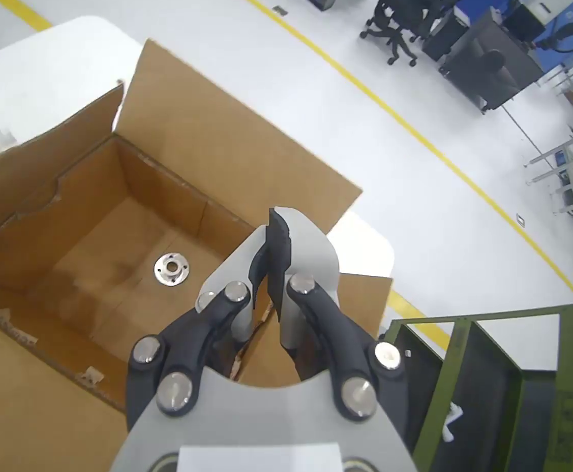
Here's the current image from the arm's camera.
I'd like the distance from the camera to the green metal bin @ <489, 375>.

86.1cm

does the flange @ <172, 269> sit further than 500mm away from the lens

no

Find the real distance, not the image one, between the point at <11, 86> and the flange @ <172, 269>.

50.2cm

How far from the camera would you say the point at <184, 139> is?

28.7cm

